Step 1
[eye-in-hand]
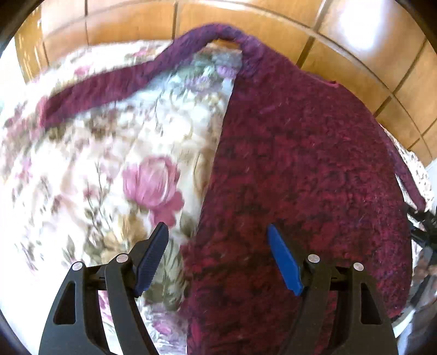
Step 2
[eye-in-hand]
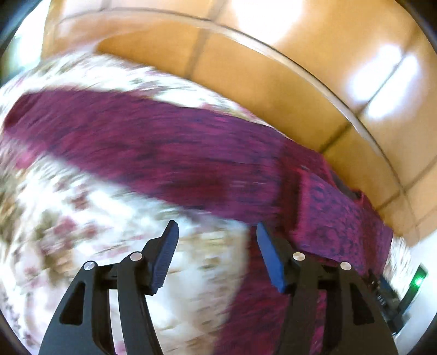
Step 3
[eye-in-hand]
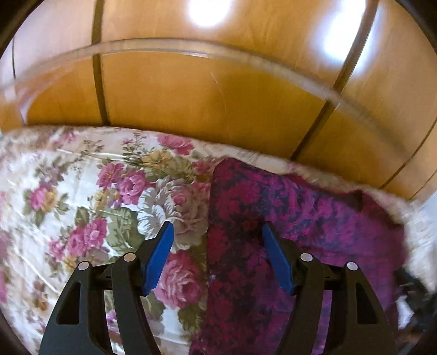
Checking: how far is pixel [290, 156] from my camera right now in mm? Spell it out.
Three hundred five millimetres.

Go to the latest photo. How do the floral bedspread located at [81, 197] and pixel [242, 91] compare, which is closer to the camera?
The floral bedspread located at [81, 197].

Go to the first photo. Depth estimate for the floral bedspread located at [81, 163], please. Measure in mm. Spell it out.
One hundred twenty-nine millimetres.

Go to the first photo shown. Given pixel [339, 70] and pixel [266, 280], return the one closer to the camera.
Pixel [266, 280].

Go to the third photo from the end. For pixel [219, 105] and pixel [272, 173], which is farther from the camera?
Pixel [219, 105].

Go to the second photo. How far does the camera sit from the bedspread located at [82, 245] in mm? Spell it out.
One hundred millimetres.

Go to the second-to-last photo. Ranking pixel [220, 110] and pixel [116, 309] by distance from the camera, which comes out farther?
Pixel [220, 110].

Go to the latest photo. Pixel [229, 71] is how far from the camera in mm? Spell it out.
One hundred ninety-eight millimetres.

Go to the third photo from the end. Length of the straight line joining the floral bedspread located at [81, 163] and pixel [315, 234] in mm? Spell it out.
Two hundred thirty-eight millimetres.

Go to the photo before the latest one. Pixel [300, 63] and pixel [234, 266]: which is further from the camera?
Pixel [300, 63].

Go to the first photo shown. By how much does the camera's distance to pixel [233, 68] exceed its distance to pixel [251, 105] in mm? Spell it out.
Forty-one millimetres.

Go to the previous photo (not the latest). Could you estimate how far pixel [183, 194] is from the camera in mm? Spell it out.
One hundred sixty-two millimetres.

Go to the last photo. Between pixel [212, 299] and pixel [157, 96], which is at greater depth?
Pixel [157, 96].

